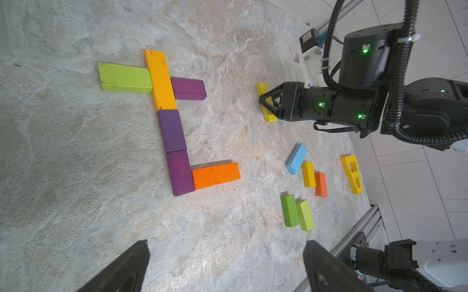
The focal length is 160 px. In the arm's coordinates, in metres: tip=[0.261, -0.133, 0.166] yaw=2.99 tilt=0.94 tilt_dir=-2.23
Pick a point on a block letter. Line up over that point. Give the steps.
Block letter: at (172, 130)
Spot straight below the gripper: (164, 226)
Offset right in the picture: about -0.006 m (as if seen from straight overhead; perspective puts the point's pixel right of the landing spot)
Offset up in the picture: about 0.121 m
Picture right, in the arm's axes = (cos(yaw), sin(yaw)) = (cos(2.99), sin(2.99)) = (-0.989, 0.151)
Picture up, in the arm's axes = (-sin(yaw), cos(yaw)) = (-0.151, -0.989)
Move = offset right * picture right + offset up * picture up = -0.006 * (-0.989, 0.151) + 0.121 * (-0.151, -0.989) = (-0.012, -0.121) m
New position = tip + move = (0.261, -0.133) + (-0.012, -0.121) = (0.249, -0.254) m
Distance to move = sqrt((-0.012)^2 + (-0.121)^2) = 0.122 m
Lined up already (within 0.02 m)? 0.122 >= 0.02, so no
